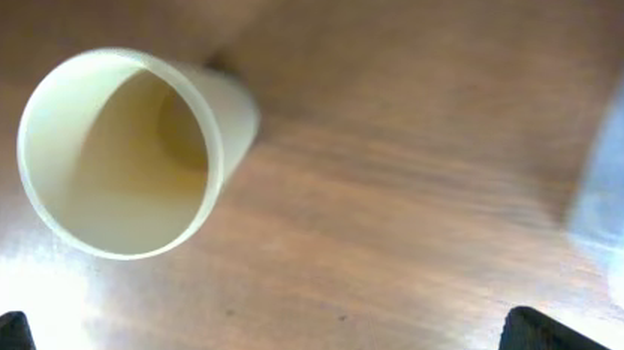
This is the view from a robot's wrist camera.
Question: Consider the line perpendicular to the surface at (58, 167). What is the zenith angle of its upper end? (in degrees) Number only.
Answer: 83

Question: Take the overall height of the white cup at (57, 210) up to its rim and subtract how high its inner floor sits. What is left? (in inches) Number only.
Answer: 6.4

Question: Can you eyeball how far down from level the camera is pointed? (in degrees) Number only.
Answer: 77

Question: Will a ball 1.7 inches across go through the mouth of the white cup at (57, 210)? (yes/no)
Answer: yes

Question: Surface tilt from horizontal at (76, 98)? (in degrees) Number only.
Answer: 86

